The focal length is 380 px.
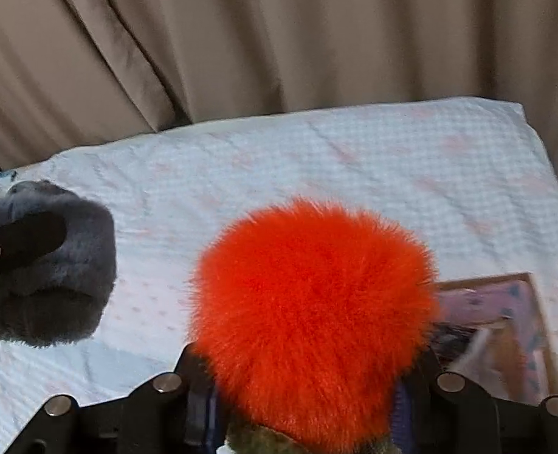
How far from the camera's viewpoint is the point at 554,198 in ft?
1.516

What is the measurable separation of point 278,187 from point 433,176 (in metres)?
0.264

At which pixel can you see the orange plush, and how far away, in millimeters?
[310, 318], 83 millimeters

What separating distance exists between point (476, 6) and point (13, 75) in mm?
1324

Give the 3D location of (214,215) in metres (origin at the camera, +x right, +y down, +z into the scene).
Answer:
(-0.117, -0.020, 0.667)

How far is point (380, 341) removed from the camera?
0.270 ft

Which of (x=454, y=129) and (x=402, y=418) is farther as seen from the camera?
(x=454, y=129)

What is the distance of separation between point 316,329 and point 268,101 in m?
0.916

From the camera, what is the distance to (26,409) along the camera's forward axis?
49.8 centimetres

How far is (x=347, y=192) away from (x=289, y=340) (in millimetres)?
535

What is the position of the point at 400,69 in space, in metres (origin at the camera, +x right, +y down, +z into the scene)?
(0.264, -0.346, 0.736)

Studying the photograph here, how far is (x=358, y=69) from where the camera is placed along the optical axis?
2.530 feet

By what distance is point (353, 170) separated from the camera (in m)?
0.619

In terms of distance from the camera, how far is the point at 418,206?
21.24 inches

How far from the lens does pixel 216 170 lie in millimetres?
730

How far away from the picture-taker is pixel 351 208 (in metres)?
0.578

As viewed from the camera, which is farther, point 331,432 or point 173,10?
point 173,10

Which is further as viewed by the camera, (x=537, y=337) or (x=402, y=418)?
(x=537, y=337)
